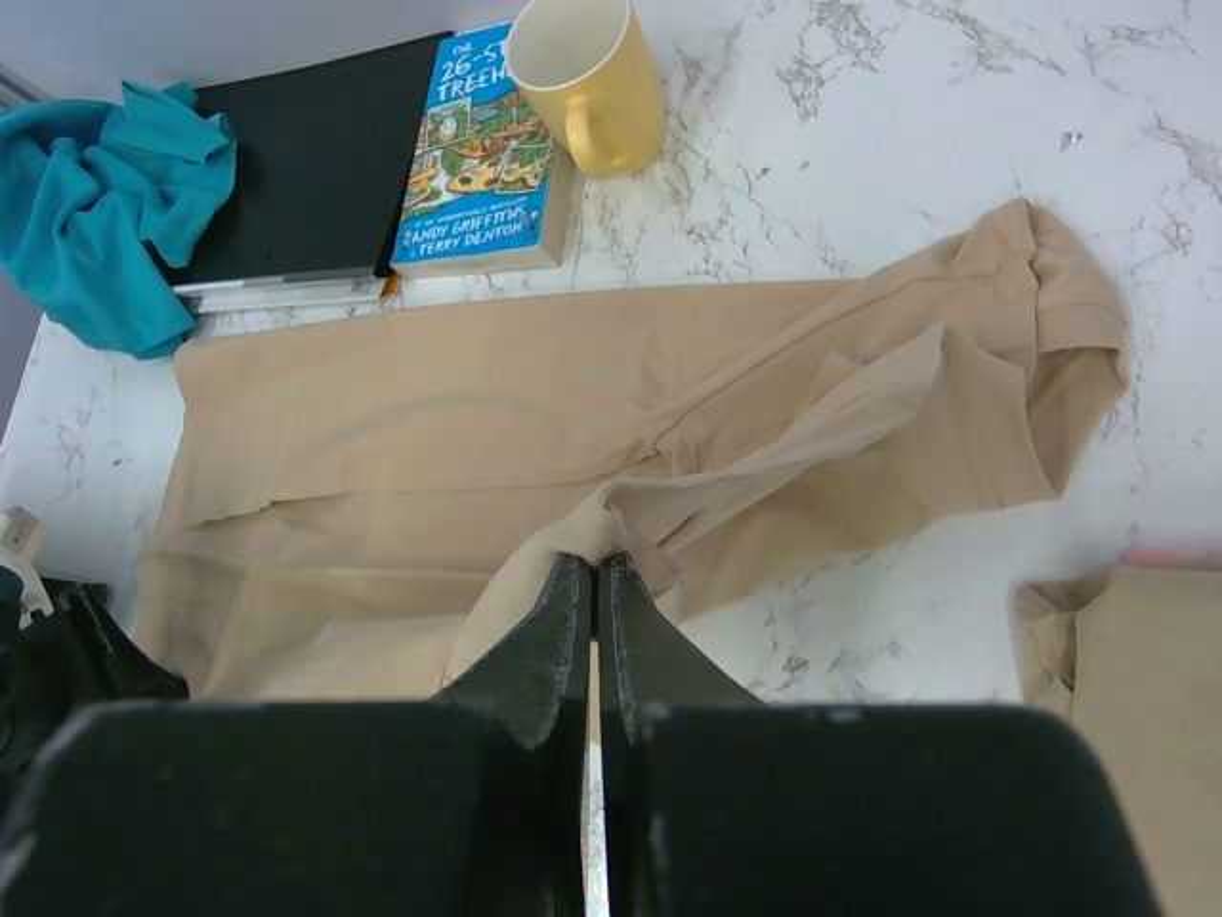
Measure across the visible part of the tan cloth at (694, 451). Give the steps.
Physical size ~ 66.3 cm
Endpoints: (147, 548), (1122, 377)
Size in pixels = sqrt((1122 - 147)**2 + (548 - 377)**2) = 990 px
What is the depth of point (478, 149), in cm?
53.9
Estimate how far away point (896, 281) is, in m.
0.410
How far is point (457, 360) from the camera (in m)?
0.519
